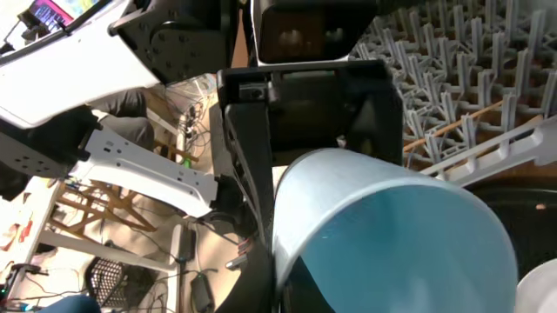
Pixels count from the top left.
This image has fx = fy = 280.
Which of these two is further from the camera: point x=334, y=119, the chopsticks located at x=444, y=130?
The chopsticks located at x=444, y=130.
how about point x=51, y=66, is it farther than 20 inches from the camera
No.
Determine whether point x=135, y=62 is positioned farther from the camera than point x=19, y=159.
No.
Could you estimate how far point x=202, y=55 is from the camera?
Roughly 8.0 inches.
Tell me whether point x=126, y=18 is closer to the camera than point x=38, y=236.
Yes.
